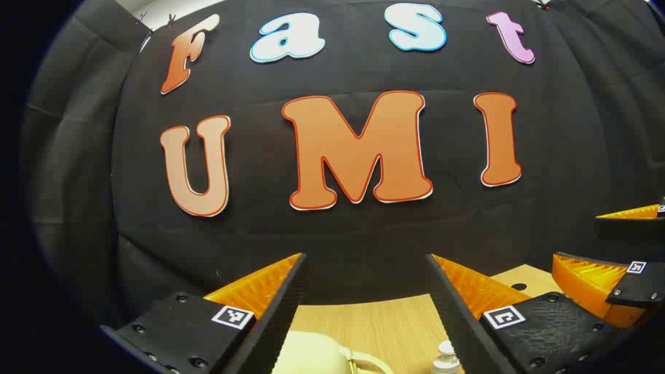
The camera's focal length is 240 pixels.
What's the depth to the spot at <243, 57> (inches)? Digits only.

23.0

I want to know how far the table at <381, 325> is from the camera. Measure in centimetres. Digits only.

55.1

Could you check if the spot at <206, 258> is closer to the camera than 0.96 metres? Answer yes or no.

yes

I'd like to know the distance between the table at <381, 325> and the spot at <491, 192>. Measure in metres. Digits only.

0.551

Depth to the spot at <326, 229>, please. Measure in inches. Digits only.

24.7

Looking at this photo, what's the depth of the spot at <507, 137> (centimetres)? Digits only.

54.2

